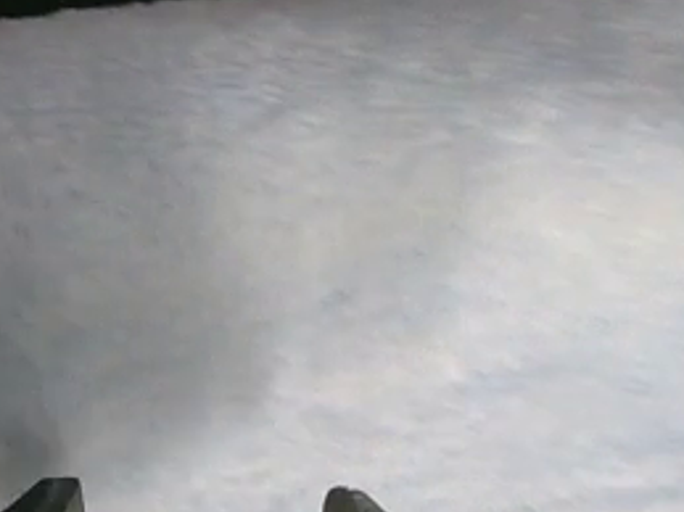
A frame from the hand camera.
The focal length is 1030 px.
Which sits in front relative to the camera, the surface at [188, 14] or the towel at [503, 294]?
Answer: The surface at [188, 14] is closer.
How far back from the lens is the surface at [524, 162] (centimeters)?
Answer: The surface at [524, 162] sits about 17.6 centimeters away.
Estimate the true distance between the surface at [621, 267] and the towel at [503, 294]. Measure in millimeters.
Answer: Looks like 26 millimeters.
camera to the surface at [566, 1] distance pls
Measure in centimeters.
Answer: About 17.4 centimeters from the camera.
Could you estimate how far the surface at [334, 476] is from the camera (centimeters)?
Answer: 18.8 centimeters or so.
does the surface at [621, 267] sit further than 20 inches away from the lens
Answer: Nope
